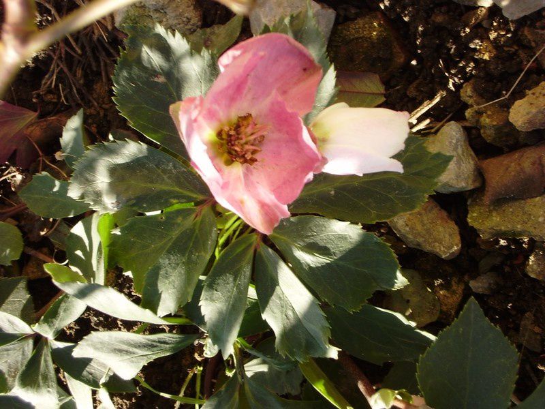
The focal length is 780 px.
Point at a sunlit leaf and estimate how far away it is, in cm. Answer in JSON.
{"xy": [133, 178], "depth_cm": 37.2}
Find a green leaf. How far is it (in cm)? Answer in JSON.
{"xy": [375, 188], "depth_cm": 38.1}
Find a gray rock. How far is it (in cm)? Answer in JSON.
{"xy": [428, 230], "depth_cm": 42.9}
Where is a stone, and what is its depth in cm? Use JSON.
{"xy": [367, 46], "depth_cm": 44.2}
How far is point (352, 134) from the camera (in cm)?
33.4
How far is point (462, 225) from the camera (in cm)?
44.1
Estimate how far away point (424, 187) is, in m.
0.375
